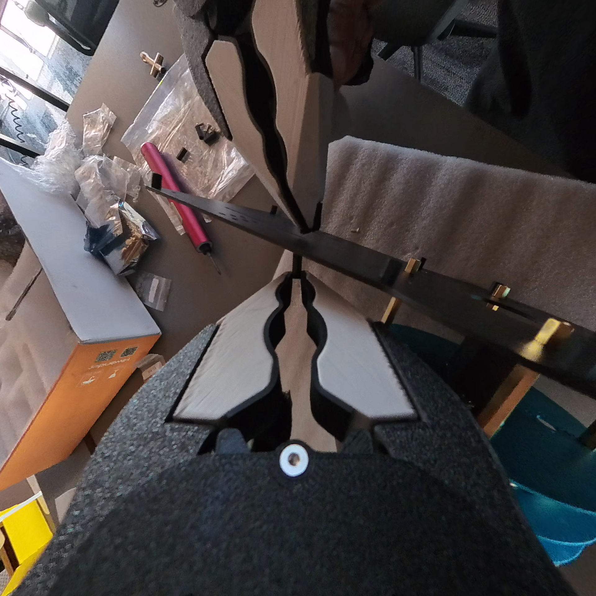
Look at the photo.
- How far would I have to move to get from point [251, 114] to the red screwdriver at pixel [189, 217] in a straight line? Measure in inches. A rough figure will do. Spell it out.
- Seven inches
- Depth-wise, which is further back, point [438, 413] or the red screwdriver at pixel [189, 217]?
- The red screwdriver at pixel [189, 217]
- Judging by depth only, is point [575, 345] nearer to the viewer than point [55, 550]?
- No
- ok so point [467, 61] and point [17, 533], which one is further away from the camera in this shot
- Point [467, 61]
- Can you tell how far point [251, 114] is from the camera? Measure in inches. A rough figure will do. Spell it out.
- Five inches
- How far is point [407, 158] from where the picture was taken? Measure in inches. A rough figure will do. Spell it out.
- Eight inches
- What's the straight distance from point [575, 345] over to point [438, 413]? Measure in inches. A rough figure will do. Spell it out.
- Two inches
